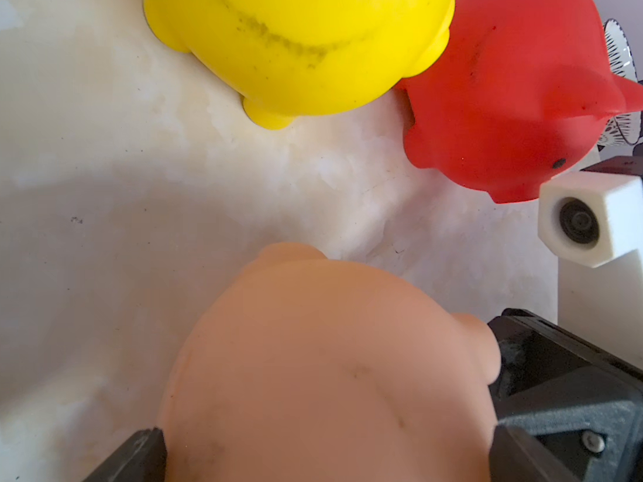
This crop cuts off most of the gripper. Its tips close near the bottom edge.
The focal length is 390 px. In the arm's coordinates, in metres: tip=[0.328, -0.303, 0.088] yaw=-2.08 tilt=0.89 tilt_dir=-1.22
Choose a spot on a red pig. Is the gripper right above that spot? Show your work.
Red pig: pixel (505, 76)
Spot straight below the gripper: (322, 454)
Gap right in the picture ≈ 0.113 m
Gap up in the picture ≈ 0.132 m
Picture right, in the arm's axes = (cos(yaw), sin(yaw)) = (cos(-2.08), sin(-2.08)) = (-0.487, -0.873)
Picture up, in the arm's axes = (-sin(yaw), cos(yaw)) = (0.873, -0.487)
Move = gap right × picture right + gap up × picture up = 0.113 × (-0.487, -0.873) + 0.132 × (0.873, -0.487) = (0.060, -0.163) m
Target = tip + move = (0.328, -0.303) + (0.060, -0.163) = (0.388, -0.466) m
Length of the move = √(0.060² + (-0.163)²) = 0.174 m
Lined up (within 0.02 m)? 0.174 ≥ 0.02, so no
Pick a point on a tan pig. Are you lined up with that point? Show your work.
Tan pig: pixel (322, 381)
Spot straight below the gripper: (322, 454)
Gap right in the picture ≈ -0.005 m
Gap up in the picture ≈ 0.017 m
Picture right, in the arm's axes = (cos(yaw), sin(yaw)) = (cos(-2.08), sin(-2.08)) = (-0.487, -0.873)
Picture up, in the arm's axes = (-sin(yaw), cos(yaw)) = (0.873, -0.487)
Move = gap right × picture right + gap up × picture up = -0.005 × (-0.487, -0.873) + 0.017 × (0.873, -0.487) = (0.017, -0.004) m
Target = tip + move = (0.328, -0.303) + (0.017, -0.004) = (0.345, -0.307) m
Length of the move = √(0.017² + (-0.004)²) = 0.017 m
Lined up (within 0.02 m)? 0.017 < 0.02, so yes
